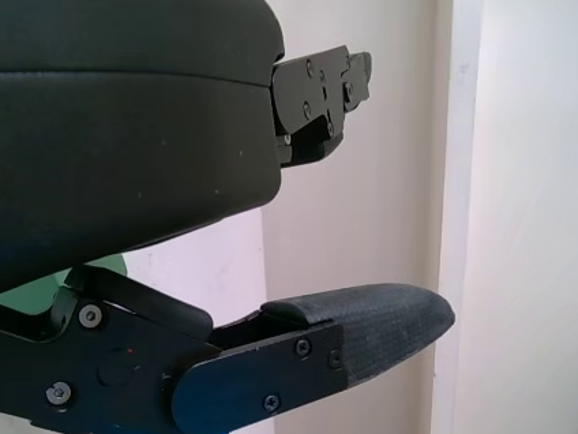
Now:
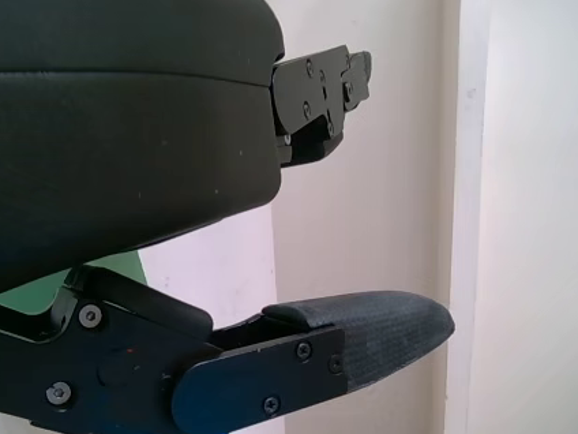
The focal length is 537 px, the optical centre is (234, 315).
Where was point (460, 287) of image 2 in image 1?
[449, 267]
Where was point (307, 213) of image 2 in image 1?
[296, 192]
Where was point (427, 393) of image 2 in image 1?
[415, 373]
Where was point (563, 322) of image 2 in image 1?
[551, 303]
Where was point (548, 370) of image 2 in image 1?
[536, 350]
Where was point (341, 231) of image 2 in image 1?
[331, 211]
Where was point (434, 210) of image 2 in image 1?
[424, 190]
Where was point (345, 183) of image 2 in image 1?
[335, 162]
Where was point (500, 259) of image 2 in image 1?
[490, 240]
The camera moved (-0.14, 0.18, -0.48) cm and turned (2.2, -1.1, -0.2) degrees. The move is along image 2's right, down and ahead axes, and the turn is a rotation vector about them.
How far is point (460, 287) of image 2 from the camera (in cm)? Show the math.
Same point in image 1: (449, 267)
Lens distortion: small
Corrected for the turn = (449, 267) rotated by (-2.2, 1.1, 0.2) degrees = (461, 288)
Disparity in x = 461 − 460 = 1 px, too small to triangulate
Depth by eye ≈ 57.7 cm
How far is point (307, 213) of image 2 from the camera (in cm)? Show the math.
Same point in image 1: (296, 192)
Lens distortion: small
Corrected for the turn = (296, 192) rotated by (-2.2, 1.1, 0.2) degrees = (306, 213)
Disparity in x = 306 − 307 = -1 px, too small to triangulate
Depth by eye ≈ 61.6 cm
